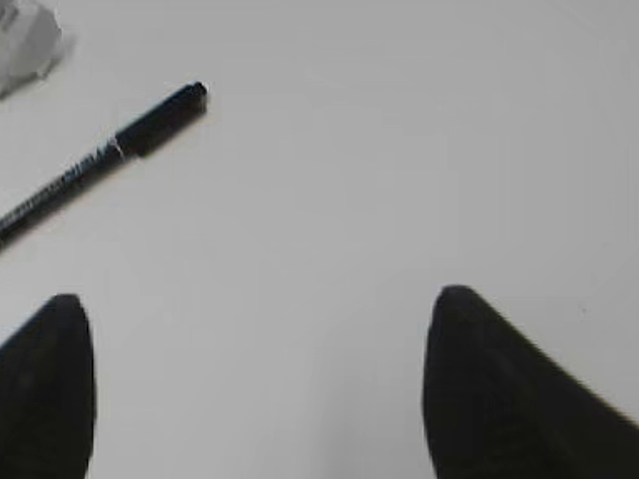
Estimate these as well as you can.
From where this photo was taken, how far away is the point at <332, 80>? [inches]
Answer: 15.2 in.
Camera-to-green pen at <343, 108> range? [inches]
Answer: This image doesn't seem to have a green pen in it.
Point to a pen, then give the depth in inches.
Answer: <72, 184>, 13.4 in
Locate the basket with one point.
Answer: I'd need a view that shows the basket, and this one doesn't.
